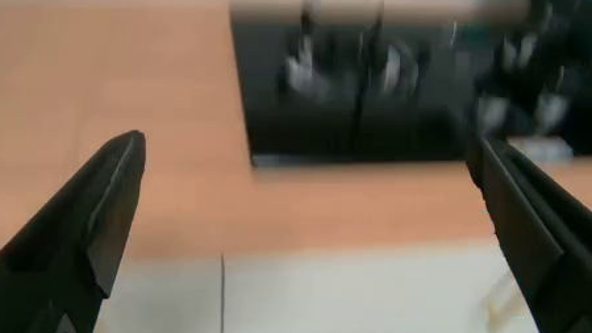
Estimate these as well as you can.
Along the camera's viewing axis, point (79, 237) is 79 millimeters out.
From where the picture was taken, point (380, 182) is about 452 millimeters away.
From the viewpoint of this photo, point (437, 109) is 555 millimeters away.
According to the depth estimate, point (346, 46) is 615 millimeters from the camera.
